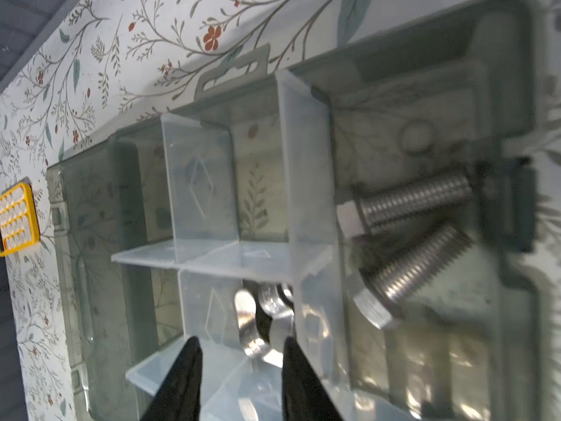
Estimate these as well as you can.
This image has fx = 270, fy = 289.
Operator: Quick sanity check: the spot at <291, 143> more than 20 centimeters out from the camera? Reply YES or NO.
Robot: NO.
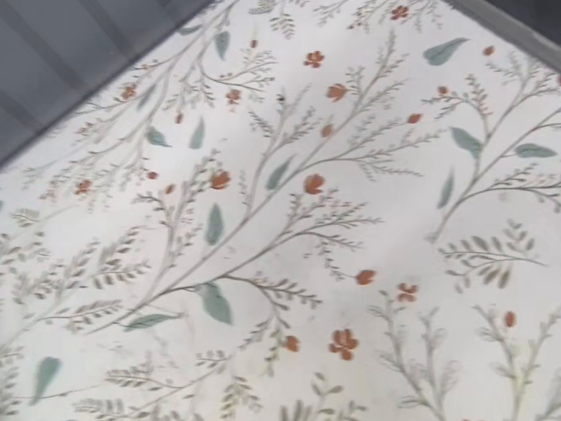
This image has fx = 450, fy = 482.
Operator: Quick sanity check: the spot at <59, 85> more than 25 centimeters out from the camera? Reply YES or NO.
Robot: YES.
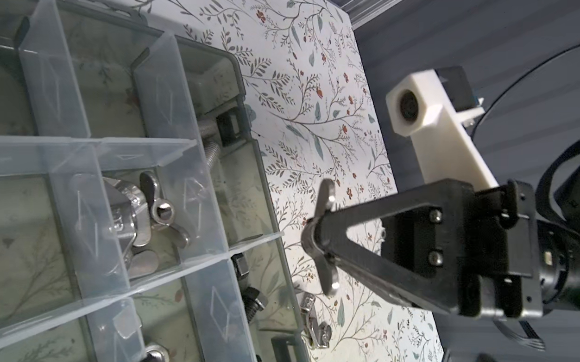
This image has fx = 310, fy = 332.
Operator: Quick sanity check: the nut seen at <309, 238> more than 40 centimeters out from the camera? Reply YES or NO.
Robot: NO.
